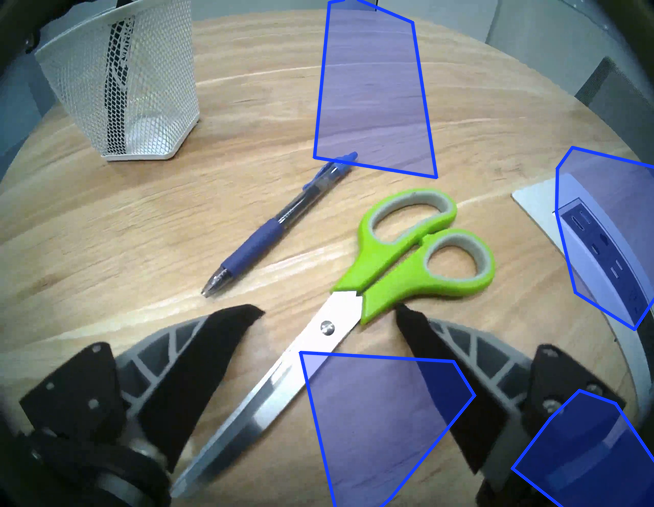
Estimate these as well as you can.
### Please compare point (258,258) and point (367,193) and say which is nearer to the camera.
Point (258,258).

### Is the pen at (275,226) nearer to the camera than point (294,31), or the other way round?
The pen at (275,226).

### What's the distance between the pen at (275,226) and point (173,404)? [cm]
Around 9.5 cm.

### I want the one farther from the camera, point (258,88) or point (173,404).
Point (258,88).

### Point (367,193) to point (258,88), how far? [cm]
Around 19.0 cm.

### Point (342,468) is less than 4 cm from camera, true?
No.

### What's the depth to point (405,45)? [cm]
Around 40.5 cm.

